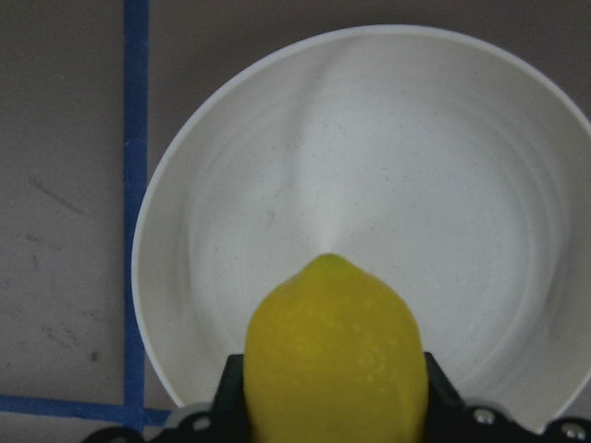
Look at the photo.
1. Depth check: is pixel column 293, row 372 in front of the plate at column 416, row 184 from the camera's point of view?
yep
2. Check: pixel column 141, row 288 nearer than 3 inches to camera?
nope
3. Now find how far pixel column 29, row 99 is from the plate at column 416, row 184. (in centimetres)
about 16.8 centimetres
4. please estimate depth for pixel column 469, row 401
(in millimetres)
about 204 millimetres
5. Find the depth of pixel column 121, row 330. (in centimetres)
about 20.5 centimetres
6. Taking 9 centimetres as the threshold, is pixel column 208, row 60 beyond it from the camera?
yep
